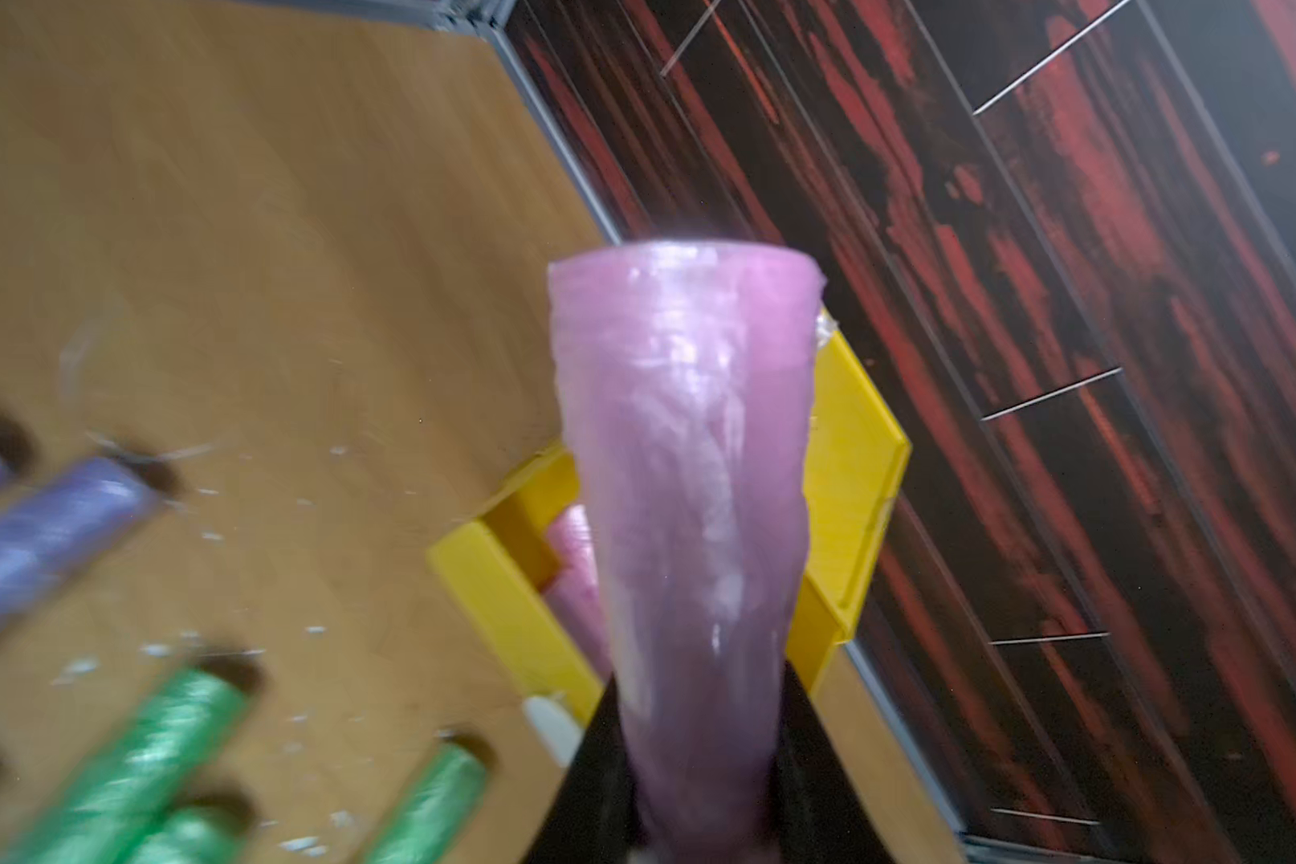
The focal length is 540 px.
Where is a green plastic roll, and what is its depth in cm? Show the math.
Position in the image: (116, 798)
Endpoints: (94, 756), (160, 813)
Span in pixels = sqrt((160 - 94)^2 + (813 - 756)^2) = 87 px
True span ≈ 3.8 cm
Distance from the camera = focal length * true span / span in pixels = 540 * 3.8 / 87 = 23.6 cm
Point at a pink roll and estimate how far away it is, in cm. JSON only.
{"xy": [684, 326], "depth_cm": 6.7}
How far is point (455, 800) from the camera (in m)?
0.316
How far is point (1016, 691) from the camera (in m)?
0.591
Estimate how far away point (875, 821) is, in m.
0.589
